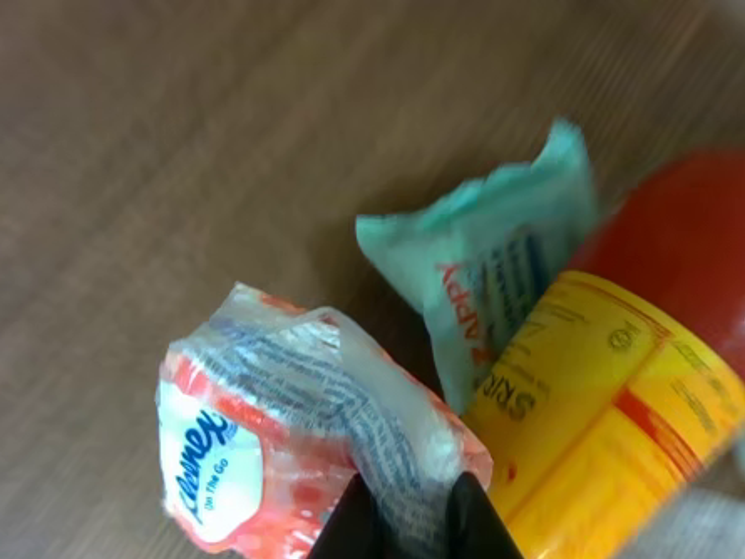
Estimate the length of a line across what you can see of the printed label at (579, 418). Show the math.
Physical size ≈ 5.3 cm
Endpoints: (508, 346), (661, 502)
Size in pixels = √((661 − 508)² + (502 − 346)²) = 219 px
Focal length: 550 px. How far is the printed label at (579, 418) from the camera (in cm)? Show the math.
Distance = focal length × physical size ÷ size in pixels = 550 × 5.3 ÷ 219 = 13.3 cm
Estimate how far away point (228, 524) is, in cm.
10.1
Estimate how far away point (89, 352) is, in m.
0.17
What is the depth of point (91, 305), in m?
0.17
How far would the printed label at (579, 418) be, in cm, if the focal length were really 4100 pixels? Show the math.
Distance = focal length × physical size ÷ size in pixels = 4100 × 5.3 ÷ 219 = 99.2 cm
